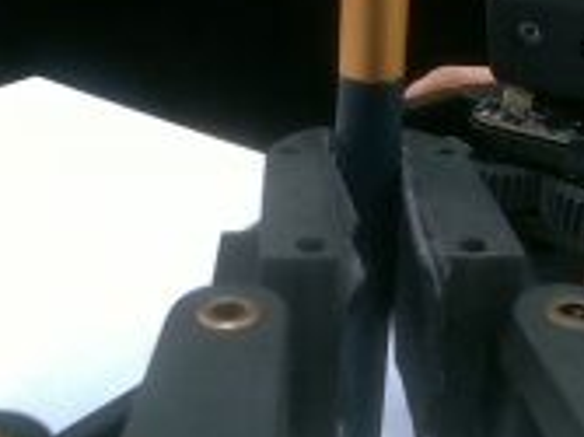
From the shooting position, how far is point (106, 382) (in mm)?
294

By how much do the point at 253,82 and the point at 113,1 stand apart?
11.78 inches

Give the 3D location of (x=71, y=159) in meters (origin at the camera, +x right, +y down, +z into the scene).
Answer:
(-0.136, -0.037, 0.466)

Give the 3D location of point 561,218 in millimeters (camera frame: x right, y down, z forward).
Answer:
(72, 0, 205)

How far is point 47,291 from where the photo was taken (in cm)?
33.8

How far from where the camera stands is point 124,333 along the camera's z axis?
12.74 inches

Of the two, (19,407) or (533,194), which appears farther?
(19,407)

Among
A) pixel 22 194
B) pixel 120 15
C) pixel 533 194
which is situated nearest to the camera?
pixel 533 194

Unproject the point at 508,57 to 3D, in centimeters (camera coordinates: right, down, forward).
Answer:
(6.3, -4.7, 21.6)

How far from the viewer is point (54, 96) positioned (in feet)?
1.812

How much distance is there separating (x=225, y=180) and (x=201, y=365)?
428 mm

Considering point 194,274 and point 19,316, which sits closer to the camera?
point 19,316

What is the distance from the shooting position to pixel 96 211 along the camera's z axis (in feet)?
1.353

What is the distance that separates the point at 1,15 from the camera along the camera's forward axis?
141.8 centimetres

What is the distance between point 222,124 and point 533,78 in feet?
3.709

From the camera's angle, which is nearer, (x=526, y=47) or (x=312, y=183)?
(x=312, y=183)

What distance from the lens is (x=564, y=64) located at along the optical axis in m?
0.207

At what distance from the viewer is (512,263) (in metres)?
0.075

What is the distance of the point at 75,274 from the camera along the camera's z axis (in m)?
0.354

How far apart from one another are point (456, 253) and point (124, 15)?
133.3 cm

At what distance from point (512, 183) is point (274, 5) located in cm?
105.7

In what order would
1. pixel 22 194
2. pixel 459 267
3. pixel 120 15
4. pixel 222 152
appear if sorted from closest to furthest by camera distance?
pixel 459 267 → pixel 22 194 → pixel 222 152 → pixel 120 15
